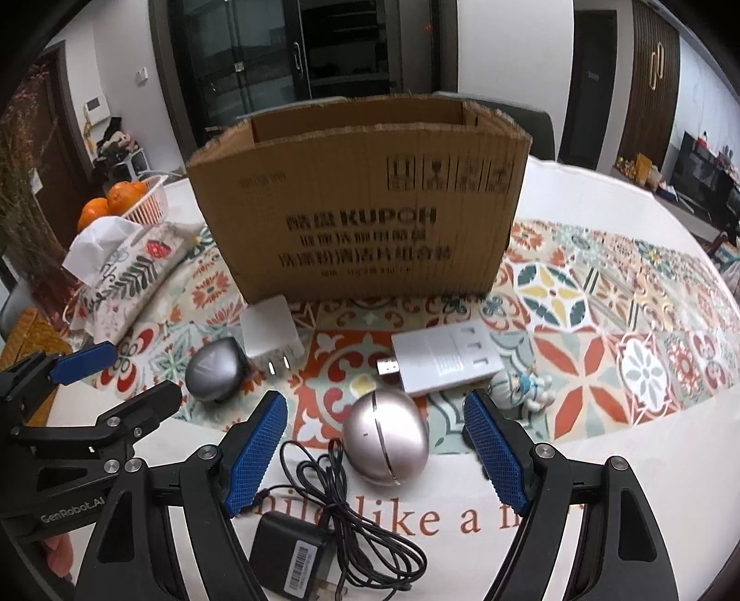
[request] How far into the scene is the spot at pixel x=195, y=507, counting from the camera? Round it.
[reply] 2 in
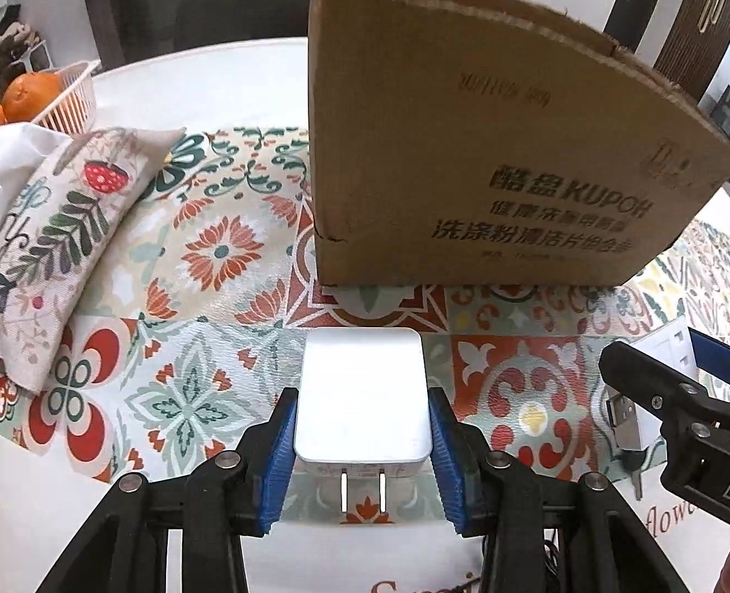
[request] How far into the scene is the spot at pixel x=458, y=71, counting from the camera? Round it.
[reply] 3 in
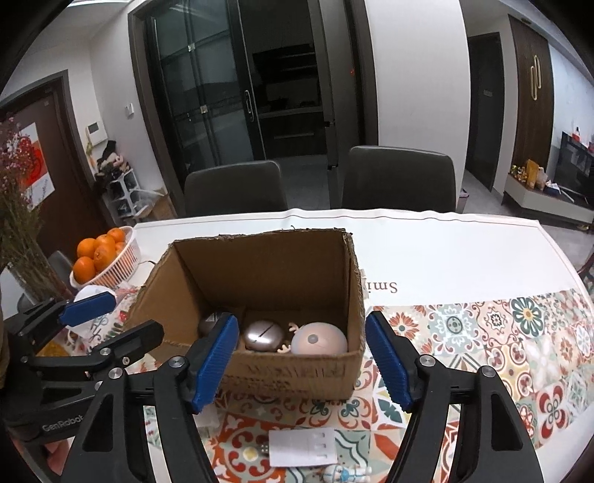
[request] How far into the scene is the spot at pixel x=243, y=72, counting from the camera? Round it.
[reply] 41 in
